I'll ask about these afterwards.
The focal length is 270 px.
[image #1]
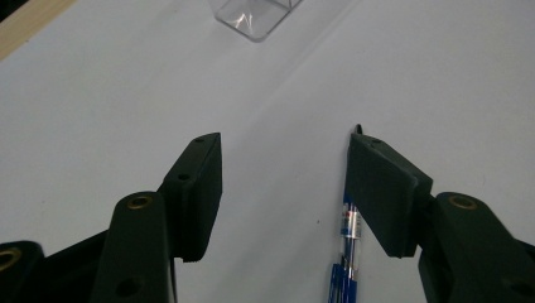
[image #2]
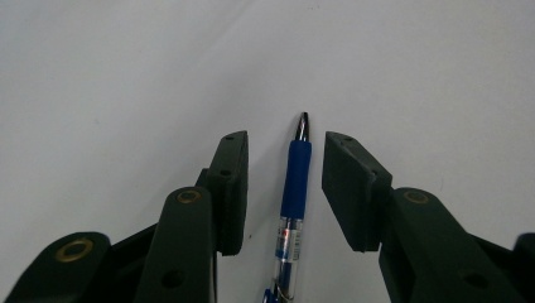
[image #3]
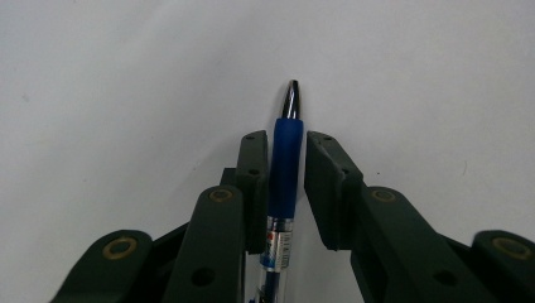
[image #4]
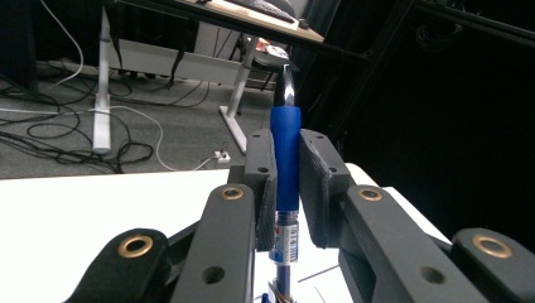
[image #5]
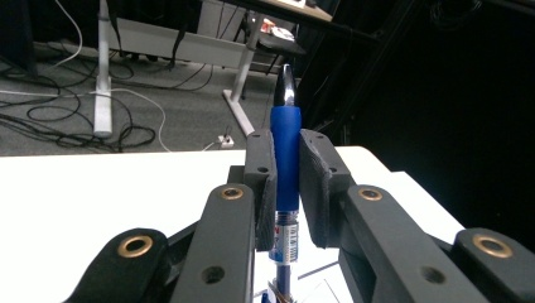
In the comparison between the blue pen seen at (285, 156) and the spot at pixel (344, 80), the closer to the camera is the blue pen seen at (285, 156).
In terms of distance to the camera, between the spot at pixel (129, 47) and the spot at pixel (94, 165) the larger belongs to the spot at pixel (129, 47).
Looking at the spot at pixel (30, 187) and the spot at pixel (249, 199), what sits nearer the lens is the spot at pixel (249, 199).
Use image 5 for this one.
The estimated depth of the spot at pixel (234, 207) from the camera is 6.7 cm.
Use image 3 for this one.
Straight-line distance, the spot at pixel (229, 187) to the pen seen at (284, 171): 2.7 cm.
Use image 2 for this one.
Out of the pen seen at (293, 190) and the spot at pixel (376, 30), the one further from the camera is the spot at pixel (376, 30).
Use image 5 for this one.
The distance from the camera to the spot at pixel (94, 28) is 155.4 cm.
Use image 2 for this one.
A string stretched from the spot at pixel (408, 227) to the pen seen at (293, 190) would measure 7.5 cm.
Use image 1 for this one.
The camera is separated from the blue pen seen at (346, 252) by 16.1 cm.
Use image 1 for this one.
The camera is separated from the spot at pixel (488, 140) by 17.8 cm.
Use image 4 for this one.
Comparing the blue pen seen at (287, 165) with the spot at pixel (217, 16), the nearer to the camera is the blue pen seen at (287, 165).
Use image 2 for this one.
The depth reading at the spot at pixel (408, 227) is 6.3 cm.
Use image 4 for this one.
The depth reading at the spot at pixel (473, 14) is 97.4 cm.
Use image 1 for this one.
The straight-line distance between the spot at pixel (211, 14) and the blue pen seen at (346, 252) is 23.1 cm.
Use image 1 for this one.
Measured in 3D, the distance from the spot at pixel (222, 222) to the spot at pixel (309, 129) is 9.0 cm.
